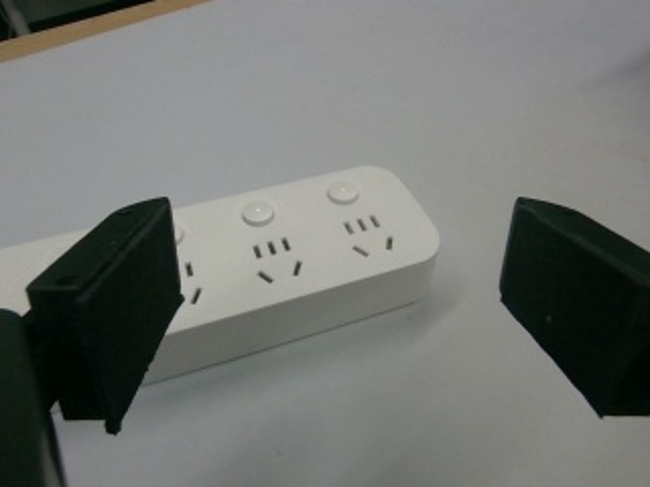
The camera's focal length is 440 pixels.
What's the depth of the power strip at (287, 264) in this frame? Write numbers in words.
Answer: eighteen centimetres
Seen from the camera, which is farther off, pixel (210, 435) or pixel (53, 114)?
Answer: pixel (53, 114)
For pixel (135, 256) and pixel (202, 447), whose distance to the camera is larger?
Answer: pixel (202, 447)
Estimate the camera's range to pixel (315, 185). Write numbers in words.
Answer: twenty-two centimetres
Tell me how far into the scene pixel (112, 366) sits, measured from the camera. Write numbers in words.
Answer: eight centimetres
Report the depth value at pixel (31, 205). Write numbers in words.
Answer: twenty-five centimetres
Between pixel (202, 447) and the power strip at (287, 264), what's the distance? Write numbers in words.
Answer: eight centimetres
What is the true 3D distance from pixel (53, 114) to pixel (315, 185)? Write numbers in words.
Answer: twenty-three centimetres
